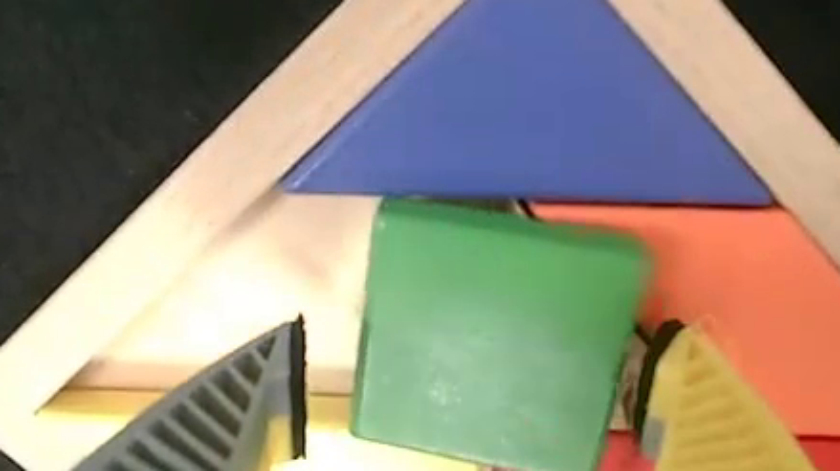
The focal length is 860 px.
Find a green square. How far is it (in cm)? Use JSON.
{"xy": [498, 337], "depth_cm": 13.5}
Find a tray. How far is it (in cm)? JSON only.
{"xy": [217, 186], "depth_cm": 14.0}
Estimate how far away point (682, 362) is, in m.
0.118
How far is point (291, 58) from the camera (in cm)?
13.3
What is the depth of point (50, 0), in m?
0.134
